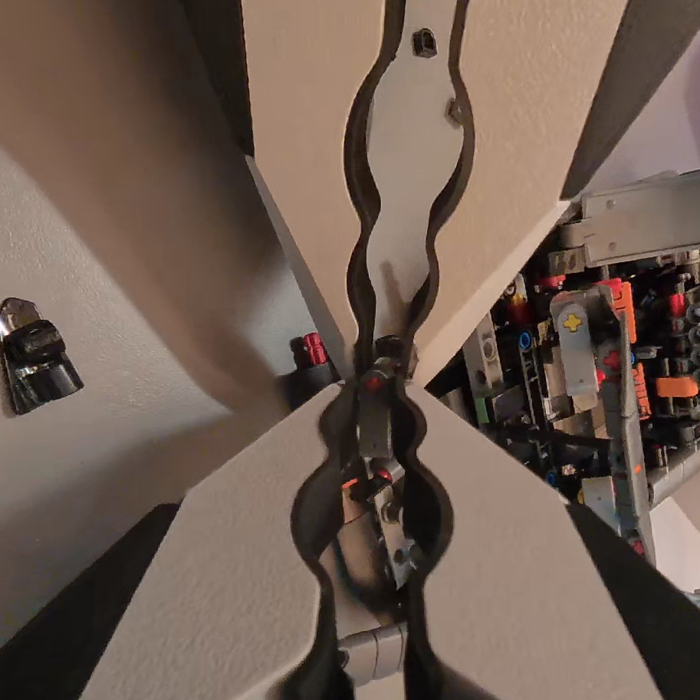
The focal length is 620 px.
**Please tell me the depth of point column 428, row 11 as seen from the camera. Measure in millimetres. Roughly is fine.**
229 mm

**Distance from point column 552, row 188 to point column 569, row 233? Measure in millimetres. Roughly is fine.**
91 mm

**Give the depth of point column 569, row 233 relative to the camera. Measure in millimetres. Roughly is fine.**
207 mm

